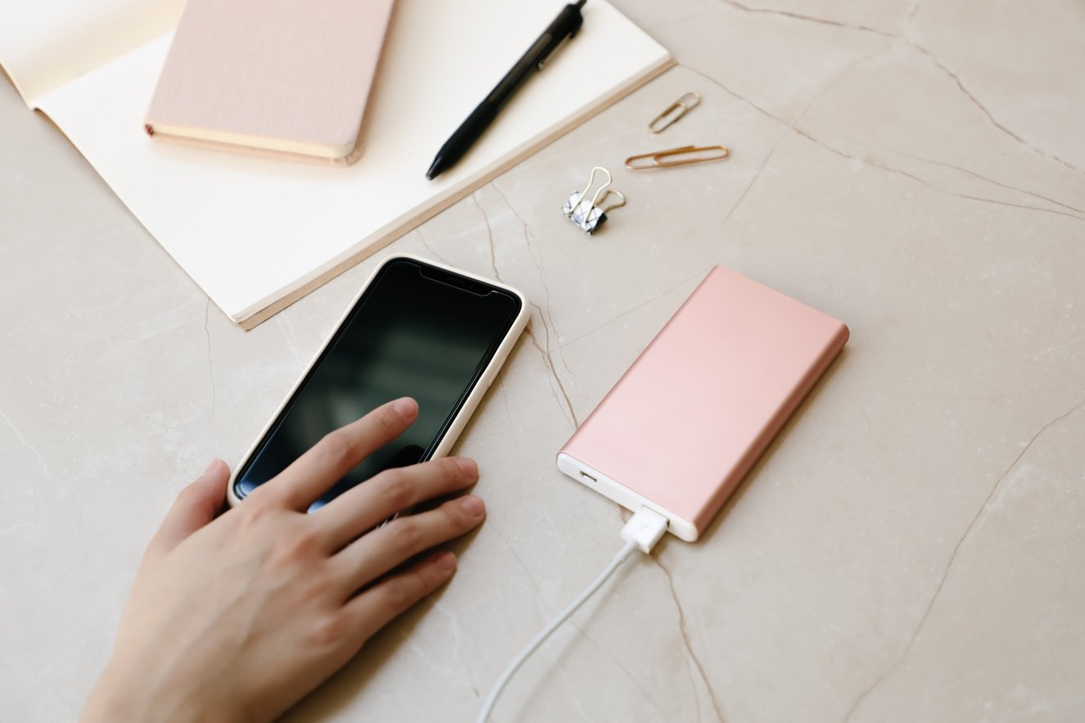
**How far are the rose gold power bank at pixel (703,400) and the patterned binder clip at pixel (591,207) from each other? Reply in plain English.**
It comes to 12.9 centimetres.

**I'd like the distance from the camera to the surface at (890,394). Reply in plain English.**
It's roughly 61.7 centimetres from the lens.

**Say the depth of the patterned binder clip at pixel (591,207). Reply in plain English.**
It's about 67.2 centimetres away.

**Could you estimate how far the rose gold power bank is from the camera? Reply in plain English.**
Estimated at 60.0 centimetres.

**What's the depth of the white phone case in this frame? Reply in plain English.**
Its depth is about 61.9 centimetres.

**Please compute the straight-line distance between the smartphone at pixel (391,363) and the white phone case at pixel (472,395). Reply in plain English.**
4.3 centimetres

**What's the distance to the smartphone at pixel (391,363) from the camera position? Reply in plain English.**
That's 62.9 centimetres.

